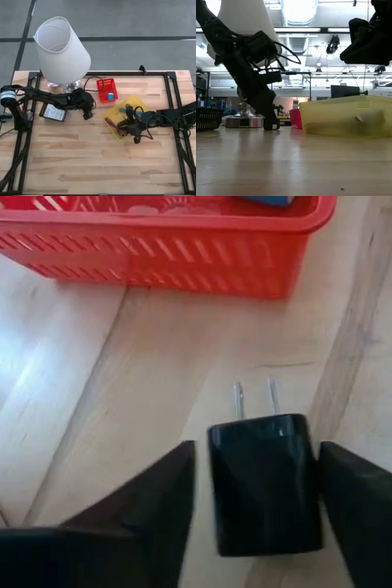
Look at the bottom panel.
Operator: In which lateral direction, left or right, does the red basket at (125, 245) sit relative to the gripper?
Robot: Left
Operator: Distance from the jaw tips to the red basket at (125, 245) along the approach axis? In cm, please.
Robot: 4.3 cm
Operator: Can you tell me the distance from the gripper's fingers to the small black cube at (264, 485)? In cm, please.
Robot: 1.1 cm
